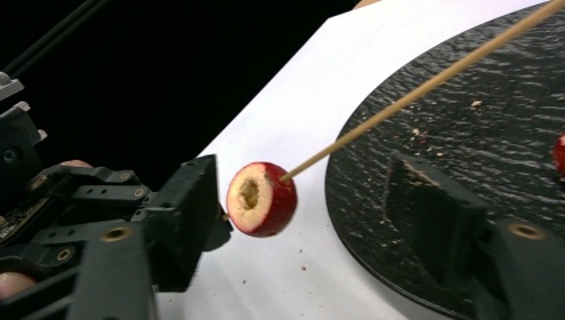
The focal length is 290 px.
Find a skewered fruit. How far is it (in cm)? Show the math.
Position in the image: (261, 199)
Opposite edges: (261, 162), (261, 236)
Span in pixels = 236 - 162 = 74 px
True span: about 3.1 cm
Depth = focal length * true span / span in pixels = 290 * 3.1 / 74 = 12.1 cm
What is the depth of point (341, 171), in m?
0.207
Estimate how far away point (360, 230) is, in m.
0.165
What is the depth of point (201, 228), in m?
0.084
